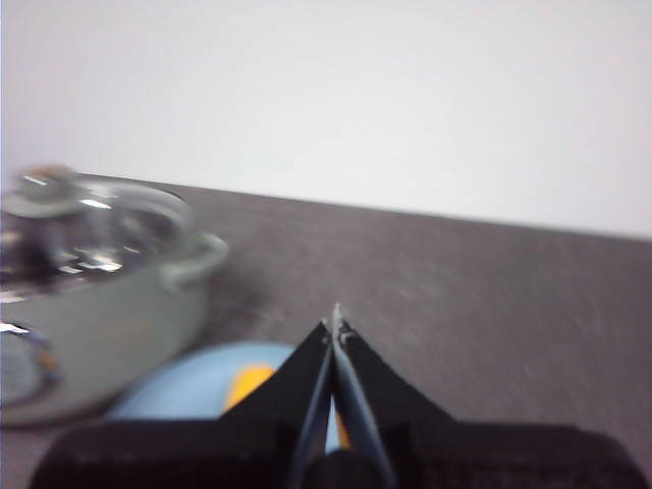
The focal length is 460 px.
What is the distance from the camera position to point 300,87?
2.521 ft

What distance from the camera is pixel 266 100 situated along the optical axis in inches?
31.44

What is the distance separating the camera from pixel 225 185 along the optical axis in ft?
2.974

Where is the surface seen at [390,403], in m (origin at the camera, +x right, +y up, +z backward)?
(0.010, -0.030, -0.085)

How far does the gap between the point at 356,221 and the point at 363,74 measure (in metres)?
0.233

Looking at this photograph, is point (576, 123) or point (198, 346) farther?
point (576, 123)

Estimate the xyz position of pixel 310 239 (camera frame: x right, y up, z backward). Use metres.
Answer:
(-0.037, 0.005, -0.699)

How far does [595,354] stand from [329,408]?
0.432 m

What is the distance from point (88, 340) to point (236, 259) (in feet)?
1.010

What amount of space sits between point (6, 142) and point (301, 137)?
71.1 centimetres

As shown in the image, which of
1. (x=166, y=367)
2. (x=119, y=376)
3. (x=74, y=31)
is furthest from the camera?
(x=74, y=31)

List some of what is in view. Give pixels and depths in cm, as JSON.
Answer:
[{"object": "steamer", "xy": [91, 294], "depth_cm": 34.1}, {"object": "plate", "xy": [183, 393], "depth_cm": 40.1}]

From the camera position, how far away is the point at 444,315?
0.521 metres

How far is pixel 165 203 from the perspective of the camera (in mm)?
483

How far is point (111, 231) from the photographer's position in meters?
0.504

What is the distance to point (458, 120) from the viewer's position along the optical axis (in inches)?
27.94

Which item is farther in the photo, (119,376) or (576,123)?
(576,123)

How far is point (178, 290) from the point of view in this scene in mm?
402
